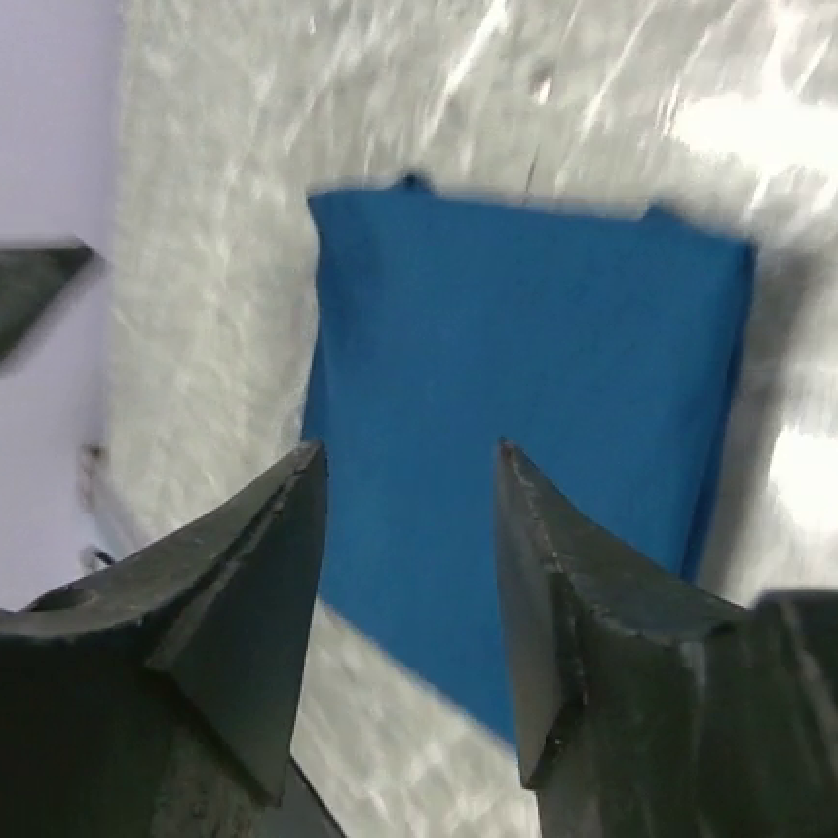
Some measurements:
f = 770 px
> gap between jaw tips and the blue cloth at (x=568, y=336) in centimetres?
approximately 12.4 centimetres
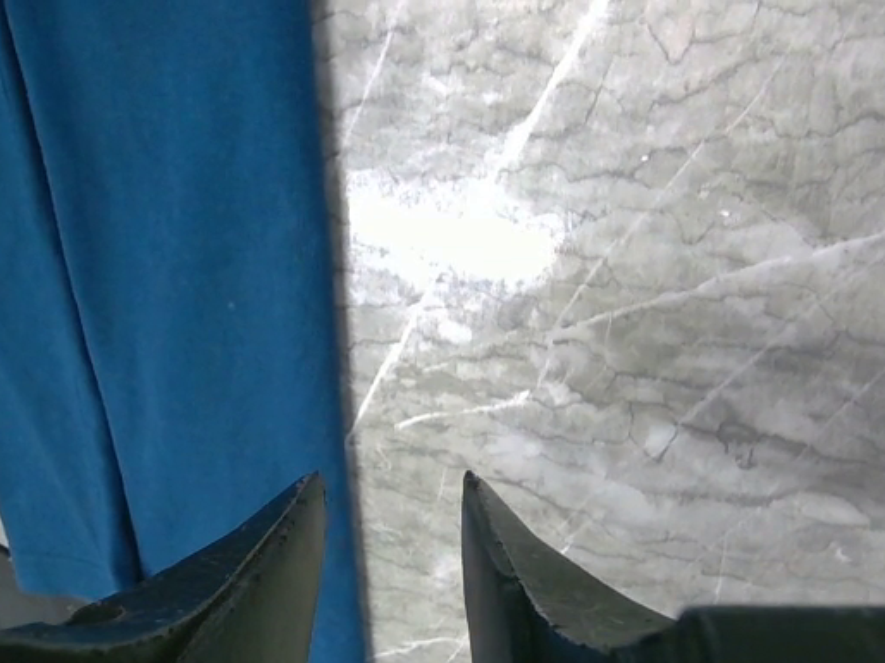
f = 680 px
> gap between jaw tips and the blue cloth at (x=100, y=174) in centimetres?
approximately 15.0 centimetres
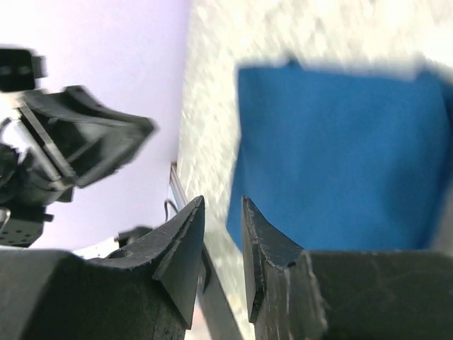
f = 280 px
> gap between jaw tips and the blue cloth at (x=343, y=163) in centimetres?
approximately 9.3 centimetres
